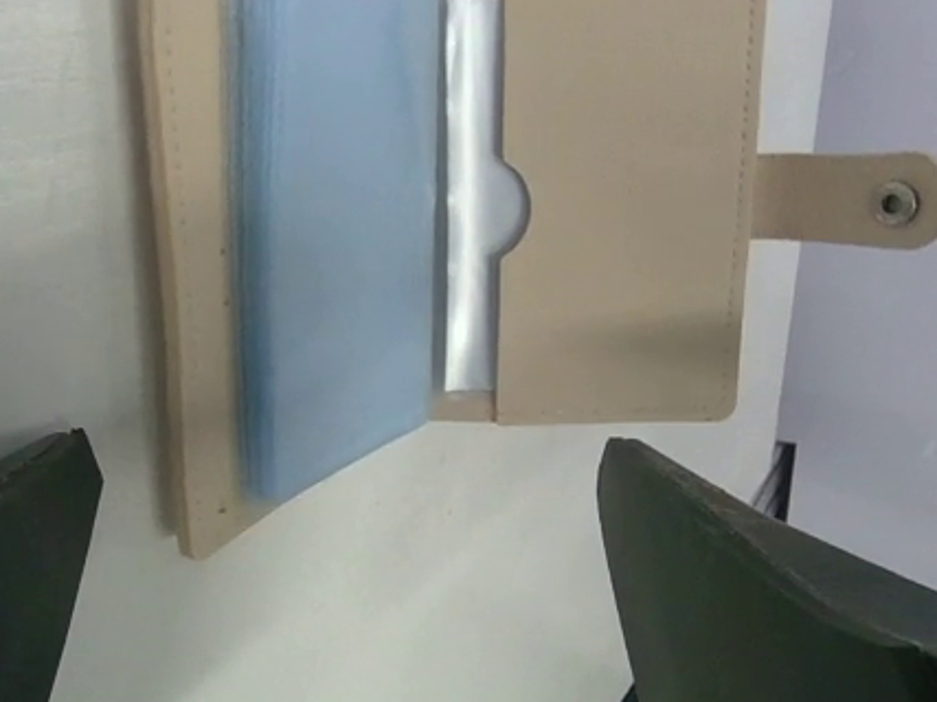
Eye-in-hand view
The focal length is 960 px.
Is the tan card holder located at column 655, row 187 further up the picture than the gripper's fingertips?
yes
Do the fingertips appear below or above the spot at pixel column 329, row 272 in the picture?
below
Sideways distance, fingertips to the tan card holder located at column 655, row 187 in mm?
right 67 millimetres
